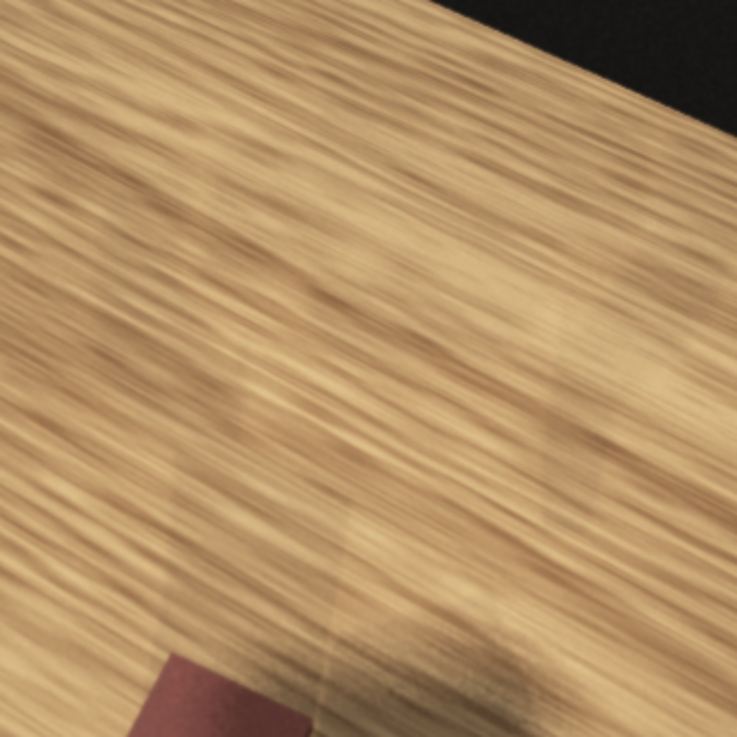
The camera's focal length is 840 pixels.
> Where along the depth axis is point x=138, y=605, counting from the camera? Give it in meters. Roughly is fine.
0.19 m.
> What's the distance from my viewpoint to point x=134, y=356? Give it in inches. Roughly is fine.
9 in.
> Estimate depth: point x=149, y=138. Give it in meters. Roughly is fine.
0.25 m.
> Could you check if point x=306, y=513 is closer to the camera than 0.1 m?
Nope.
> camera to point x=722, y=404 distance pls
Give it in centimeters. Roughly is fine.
22 cm.
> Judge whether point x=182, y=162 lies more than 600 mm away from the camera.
Nope.
